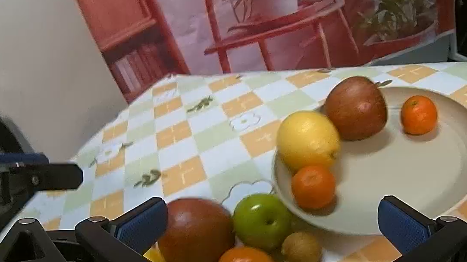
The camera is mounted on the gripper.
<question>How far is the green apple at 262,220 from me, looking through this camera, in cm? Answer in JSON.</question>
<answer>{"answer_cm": 22.7}</answer>
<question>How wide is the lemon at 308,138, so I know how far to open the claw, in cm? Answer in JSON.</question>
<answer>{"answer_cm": 5.5}</answer>
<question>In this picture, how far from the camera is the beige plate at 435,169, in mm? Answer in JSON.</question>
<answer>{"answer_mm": 254}</answer>
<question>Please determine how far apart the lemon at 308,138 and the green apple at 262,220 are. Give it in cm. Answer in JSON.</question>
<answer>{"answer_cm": 8.3}</answer>
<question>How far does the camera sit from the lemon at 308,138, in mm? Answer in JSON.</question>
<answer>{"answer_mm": 273}</answer>
